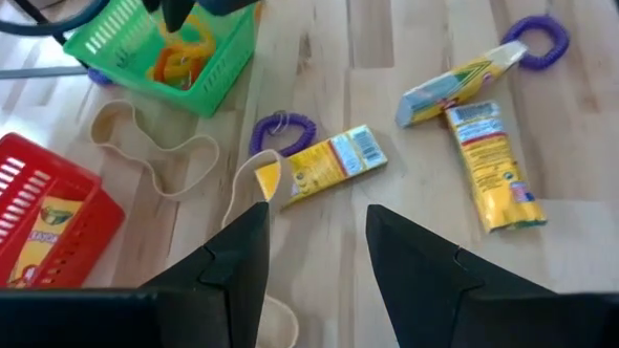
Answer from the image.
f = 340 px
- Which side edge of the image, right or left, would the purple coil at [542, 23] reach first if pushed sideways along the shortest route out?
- Right
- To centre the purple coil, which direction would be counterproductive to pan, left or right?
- Left
